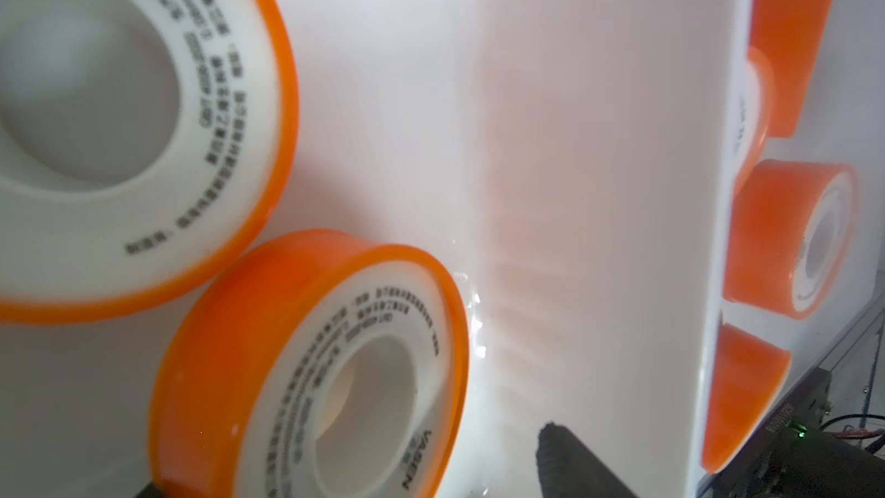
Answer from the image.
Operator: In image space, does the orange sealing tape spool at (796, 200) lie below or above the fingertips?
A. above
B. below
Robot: A.
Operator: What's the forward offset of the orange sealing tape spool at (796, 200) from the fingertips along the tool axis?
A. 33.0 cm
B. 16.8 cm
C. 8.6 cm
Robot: C.
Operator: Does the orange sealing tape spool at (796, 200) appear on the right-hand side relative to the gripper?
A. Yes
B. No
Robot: A.
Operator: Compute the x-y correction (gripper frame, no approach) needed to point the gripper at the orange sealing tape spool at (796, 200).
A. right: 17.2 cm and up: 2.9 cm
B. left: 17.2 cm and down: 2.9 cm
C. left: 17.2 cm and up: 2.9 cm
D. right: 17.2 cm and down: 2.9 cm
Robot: A.
